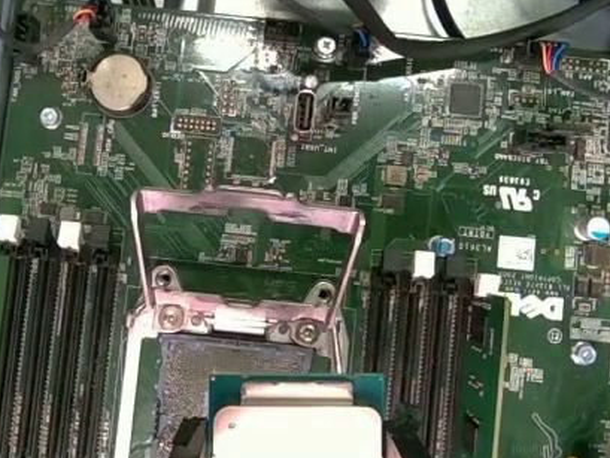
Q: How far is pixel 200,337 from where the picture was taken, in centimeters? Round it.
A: 20 cm
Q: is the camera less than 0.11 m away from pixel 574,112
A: No
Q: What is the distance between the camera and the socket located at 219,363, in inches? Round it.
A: 8 in
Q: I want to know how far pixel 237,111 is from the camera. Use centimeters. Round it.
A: 21 cm
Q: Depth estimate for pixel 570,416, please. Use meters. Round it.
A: 0.22 m
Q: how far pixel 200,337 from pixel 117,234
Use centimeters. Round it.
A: 5 cm
